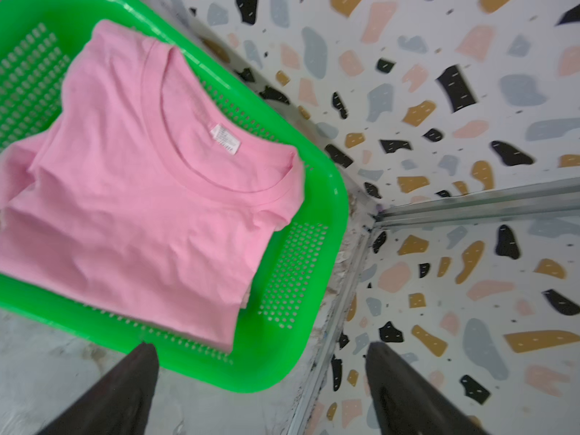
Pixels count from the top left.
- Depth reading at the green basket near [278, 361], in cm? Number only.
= 26.1
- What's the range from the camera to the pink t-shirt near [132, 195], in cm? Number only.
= 23.1
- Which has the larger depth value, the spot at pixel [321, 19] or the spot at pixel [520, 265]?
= spot at pixel [520, 265]
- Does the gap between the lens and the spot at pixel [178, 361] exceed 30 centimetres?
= No.
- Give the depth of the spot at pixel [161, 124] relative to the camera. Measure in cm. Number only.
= 23.6
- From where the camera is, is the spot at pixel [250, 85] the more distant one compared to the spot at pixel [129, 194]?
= Yes.
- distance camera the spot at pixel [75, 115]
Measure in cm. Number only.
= 19.7
